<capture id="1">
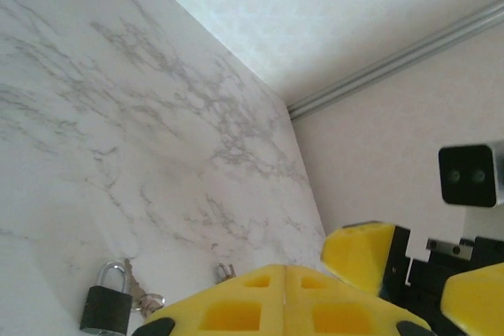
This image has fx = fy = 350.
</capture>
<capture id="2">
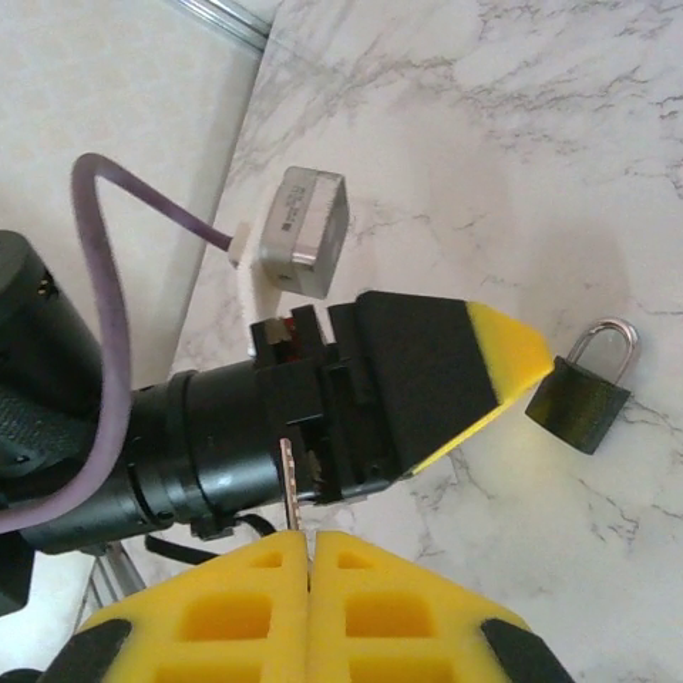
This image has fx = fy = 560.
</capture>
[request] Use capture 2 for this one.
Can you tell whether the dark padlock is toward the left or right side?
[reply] Right.
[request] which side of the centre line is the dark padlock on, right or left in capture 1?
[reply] Left.
